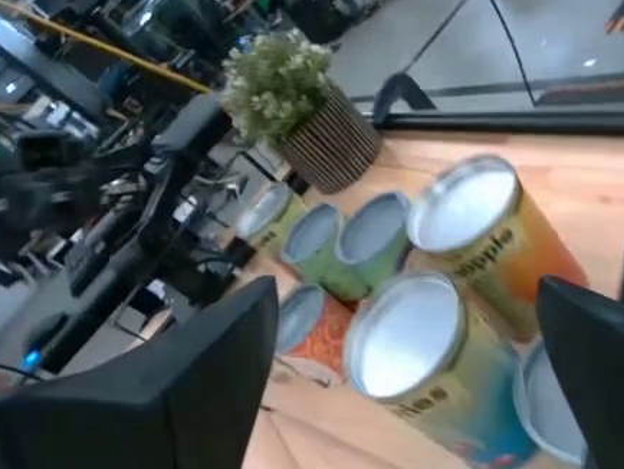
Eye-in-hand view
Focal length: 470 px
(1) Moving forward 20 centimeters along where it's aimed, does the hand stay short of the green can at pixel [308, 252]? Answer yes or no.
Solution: yes
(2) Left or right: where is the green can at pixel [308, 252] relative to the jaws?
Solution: left
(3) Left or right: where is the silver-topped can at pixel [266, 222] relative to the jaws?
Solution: left
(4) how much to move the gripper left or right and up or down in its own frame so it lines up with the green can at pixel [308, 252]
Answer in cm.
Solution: 5.9 left and 10.5 down
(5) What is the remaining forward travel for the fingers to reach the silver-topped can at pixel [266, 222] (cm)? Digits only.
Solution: 30.3
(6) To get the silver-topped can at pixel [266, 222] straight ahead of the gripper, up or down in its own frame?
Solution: down
